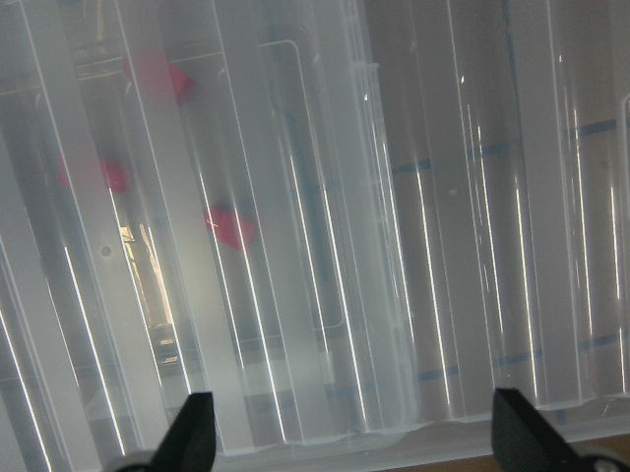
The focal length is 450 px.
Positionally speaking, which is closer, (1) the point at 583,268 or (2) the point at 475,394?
(1) the point at 583,268

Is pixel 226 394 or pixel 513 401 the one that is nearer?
pixel 513 401

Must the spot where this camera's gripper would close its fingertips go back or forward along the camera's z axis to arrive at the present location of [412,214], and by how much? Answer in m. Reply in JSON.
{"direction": "forward", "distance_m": 0.170}

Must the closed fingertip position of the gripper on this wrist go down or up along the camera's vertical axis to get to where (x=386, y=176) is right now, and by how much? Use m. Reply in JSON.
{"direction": "up", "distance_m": 0.100}

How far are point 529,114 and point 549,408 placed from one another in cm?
22.8

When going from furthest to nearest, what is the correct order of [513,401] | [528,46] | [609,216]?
1. [609,216]
2. [528,46]
3. [513,401]

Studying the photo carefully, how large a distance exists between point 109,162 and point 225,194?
8.7 centimetres

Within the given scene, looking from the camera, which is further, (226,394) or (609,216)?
(226,394)

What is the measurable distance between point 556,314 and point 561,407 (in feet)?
0.26

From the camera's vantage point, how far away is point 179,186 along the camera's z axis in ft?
1.08

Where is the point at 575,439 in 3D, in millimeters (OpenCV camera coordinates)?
(204, 166, 364)

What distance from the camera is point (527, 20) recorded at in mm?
300

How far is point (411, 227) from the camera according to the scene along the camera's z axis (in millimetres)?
331

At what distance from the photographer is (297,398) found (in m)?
0.36

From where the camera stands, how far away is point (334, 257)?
33.7 centimetres

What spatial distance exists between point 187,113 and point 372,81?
131 mm

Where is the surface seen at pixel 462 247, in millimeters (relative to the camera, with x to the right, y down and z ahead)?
(103, 11, 333)

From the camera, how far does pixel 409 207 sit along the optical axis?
0.33 metres

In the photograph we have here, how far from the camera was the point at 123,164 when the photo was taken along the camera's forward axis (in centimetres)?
32.9

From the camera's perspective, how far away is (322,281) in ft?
1.12

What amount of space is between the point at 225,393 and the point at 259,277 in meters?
0.10

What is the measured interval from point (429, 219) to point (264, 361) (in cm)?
16.7

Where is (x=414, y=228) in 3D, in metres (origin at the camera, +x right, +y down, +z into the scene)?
(0.068, -0.003, 0.331)

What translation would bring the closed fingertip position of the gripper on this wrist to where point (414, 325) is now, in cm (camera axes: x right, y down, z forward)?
(6.0, 1.1, 18.6)

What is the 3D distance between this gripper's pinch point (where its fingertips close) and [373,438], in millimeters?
233

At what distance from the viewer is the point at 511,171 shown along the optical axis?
321 mm

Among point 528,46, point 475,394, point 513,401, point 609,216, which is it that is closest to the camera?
point 513,401
